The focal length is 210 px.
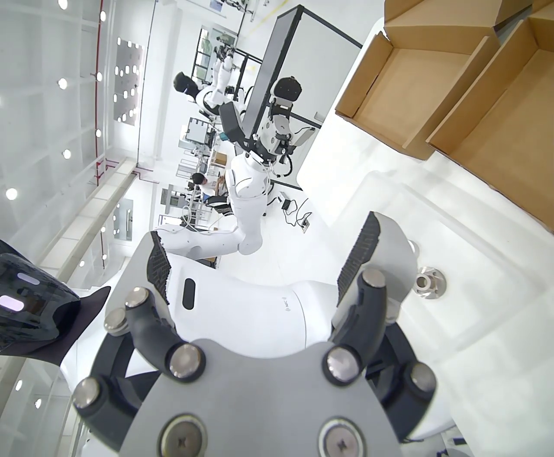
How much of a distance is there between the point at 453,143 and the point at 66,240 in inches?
213.58

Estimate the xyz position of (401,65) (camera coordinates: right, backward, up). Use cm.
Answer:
(34.8, -48.3, 39.7)

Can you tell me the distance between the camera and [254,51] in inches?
145.16

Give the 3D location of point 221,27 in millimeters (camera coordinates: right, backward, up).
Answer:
(-780, -3648, 3614)

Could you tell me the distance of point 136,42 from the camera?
11.952 ft

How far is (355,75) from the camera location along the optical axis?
1.811 ft

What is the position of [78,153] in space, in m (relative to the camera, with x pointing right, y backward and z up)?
(-3.702, -4.003, 1.371)

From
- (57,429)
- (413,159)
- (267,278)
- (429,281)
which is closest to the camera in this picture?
(429,281)

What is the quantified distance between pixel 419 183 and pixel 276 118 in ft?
1.049

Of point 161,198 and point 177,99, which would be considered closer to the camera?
point 177,99

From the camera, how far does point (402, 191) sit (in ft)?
1.412

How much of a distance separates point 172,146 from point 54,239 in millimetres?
2919

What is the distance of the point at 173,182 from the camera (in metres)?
5.127

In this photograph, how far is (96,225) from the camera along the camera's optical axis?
422.3 centimetres

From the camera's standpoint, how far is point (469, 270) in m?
0.299

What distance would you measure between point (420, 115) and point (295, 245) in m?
1.869

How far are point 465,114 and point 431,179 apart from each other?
12.1 centimetres

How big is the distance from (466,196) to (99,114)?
575.9 cm

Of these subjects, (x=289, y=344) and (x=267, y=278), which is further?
(x=267, y=278)

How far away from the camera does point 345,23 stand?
75.01 inches

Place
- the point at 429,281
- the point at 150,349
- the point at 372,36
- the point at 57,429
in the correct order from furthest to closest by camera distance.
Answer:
the point at 57,429, the point at 372,36, the point at 429,281, the point at 150,349

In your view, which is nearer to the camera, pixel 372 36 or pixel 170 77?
pixel 372 36

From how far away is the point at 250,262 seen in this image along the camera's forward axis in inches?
129.90
